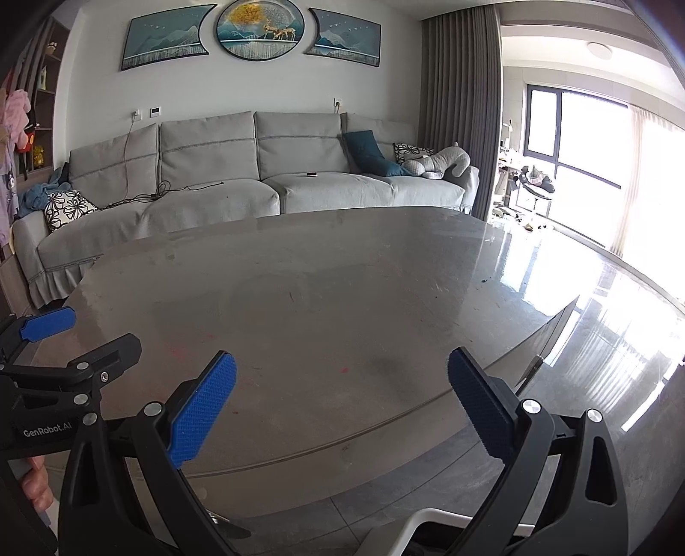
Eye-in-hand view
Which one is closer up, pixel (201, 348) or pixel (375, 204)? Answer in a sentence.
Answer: Of pixel (201, 348) and pixel (375, 204), the lower depth value goes to pixel (201, 348).
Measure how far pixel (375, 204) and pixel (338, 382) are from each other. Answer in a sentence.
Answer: The distance separating pixel (375, 204) and pixel (338, 382) is roughly 143.5 centimeters.
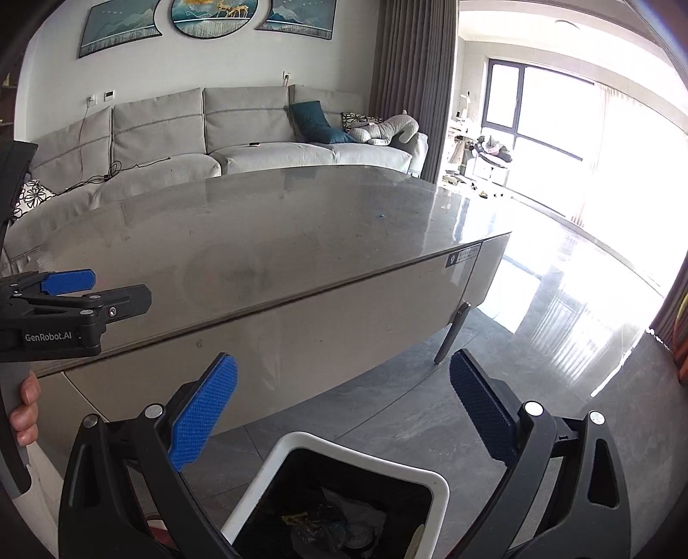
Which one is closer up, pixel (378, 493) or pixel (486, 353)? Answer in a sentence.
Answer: Of pixel (378, 493) and pixel (486, 353), the lower depth value goes to pixel (378, 493).
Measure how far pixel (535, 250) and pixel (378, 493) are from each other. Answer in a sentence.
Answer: The distance separating pixel (535, 250) and pixel (378, 493) is roughly 207.5 centimeters.
